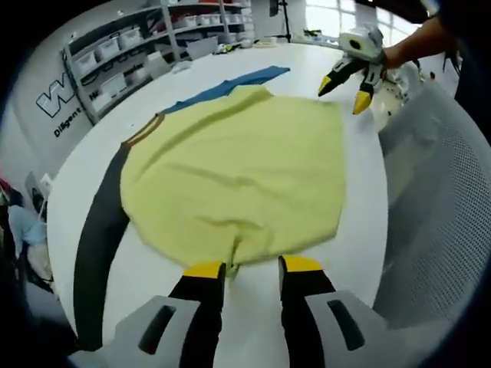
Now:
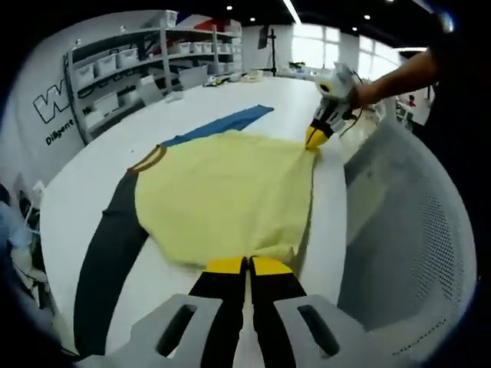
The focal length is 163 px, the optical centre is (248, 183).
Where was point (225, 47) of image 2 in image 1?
[235, 17]
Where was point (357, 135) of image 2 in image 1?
[379, 106]
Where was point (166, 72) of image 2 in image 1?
[174, 46]
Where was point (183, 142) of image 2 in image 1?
[185, 108]
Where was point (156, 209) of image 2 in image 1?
[144, 187]
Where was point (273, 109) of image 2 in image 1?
[289, 69]
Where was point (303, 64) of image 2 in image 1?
[319, 32]
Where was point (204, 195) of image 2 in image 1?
[201, 166]
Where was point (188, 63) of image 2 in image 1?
[196, 35]
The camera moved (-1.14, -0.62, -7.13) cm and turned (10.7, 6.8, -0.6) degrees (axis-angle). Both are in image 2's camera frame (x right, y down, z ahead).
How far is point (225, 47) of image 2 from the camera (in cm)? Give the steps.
Match in image 1: (235, 17)
Lens distortion: too large to triangulate
Depth by eye ≈ 300.4 cm
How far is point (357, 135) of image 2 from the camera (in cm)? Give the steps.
Match in image 1: (379, 106)
Lens distortion: too large to triangulate
Depth by eye ≈ 218.3 cm
